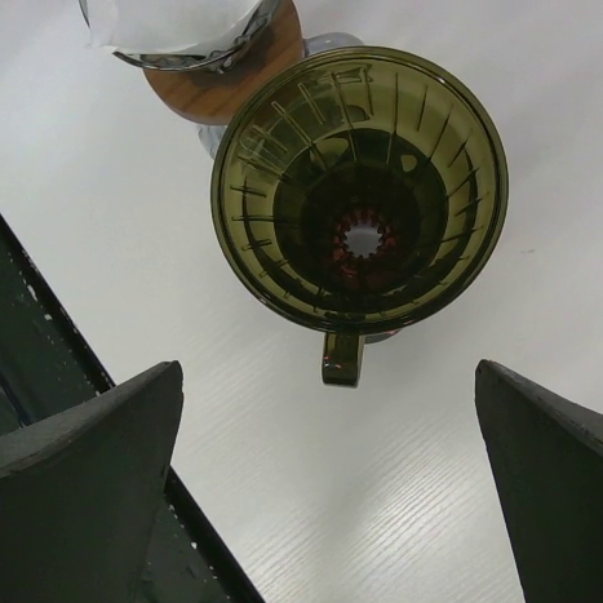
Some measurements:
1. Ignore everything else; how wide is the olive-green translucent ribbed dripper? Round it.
About 0.10 m
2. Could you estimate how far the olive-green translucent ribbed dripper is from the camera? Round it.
About 0.25 m
